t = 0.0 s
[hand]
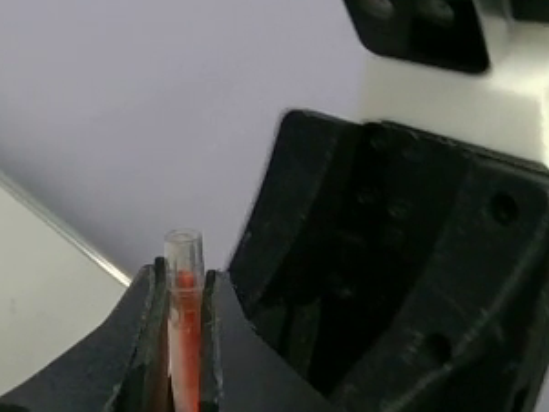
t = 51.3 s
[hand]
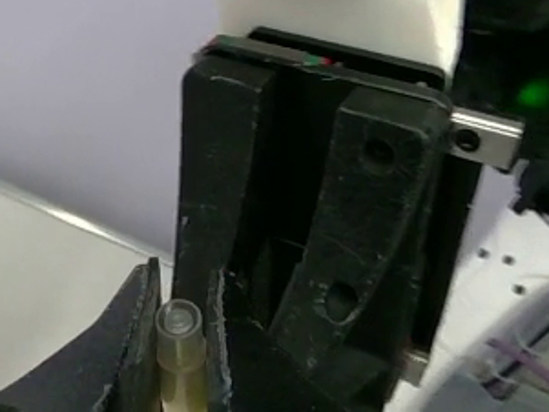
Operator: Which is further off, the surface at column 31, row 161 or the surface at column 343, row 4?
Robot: The surface at column 31, row 161
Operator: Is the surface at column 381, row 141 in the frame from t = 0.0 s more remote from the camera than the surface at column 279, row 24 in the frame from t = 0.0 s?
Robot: Nope
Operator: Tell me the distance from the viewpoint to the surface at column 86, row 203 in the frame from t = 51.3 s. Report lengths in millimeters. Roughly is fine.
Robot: 852 mm
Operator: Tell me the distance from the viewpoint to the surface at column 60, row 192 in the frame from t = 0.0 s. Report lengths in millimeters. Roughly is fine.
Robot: 800 mm
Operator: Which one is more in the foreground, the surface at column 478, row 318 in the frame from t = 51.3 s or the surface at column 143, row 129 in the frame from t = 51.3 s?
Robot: The surface at column 478, row 318 in the frame from t = 51.3 s
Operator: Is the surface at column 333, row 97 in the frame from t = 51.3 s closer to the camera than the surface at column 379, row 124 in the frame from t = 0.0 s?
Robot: Yep
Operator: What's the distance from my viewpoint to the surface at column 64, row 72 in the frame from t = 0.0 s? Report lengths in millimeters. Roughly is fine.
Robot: 741 mm
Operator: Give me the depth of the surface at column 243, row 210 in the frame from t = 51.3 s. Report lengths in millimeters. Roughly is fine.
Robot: 167 mm
